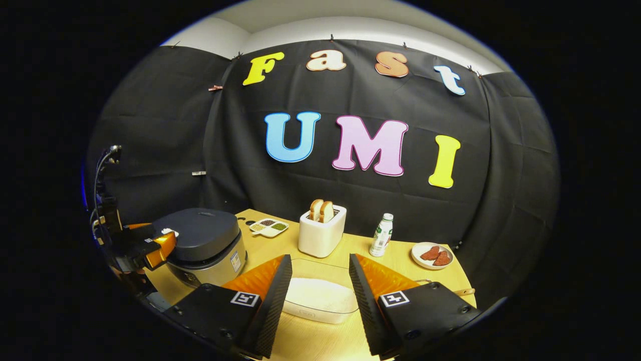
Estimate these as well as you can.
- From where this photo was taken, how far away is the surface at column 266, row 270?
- 102 millimetres
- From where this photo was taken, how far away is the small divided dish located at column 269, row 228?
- 708 millimetres
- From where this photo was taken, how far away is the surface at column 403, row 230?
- 808 millimetres
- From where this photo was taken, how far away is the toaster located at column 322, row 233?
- 521 millimetres
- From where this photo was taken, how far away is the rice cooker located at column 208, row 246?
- 244 millimetres
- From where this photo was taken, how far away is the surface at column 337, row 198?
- 860 millimetres
